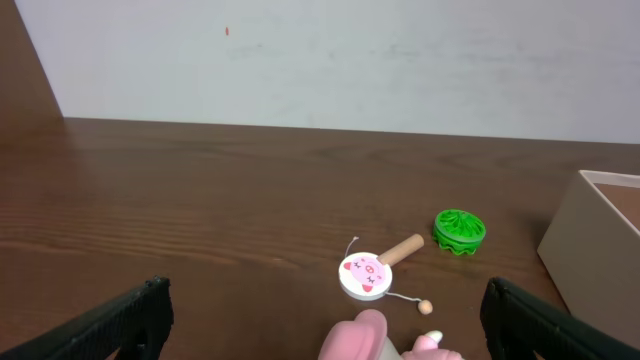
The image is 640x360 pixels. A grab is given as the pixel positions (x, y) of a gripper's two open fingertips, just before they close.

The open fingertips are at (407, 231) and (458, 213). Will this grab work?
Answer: No

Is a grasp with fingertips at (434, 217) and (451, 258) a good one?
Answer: Yes

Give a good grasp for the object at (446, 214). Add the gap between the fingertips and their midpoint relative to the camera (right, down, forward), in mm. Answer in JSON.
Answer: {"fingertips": [[423, 226], [491, 249]], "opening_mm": 72, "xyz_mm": [145, 62, 354]}

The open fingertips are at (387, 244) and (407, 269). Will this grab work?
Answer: Yes

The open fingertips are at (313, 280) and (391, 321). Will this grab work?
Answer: No

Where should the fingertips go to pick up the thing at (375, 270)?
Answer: [[385, 245], [405, 272]]

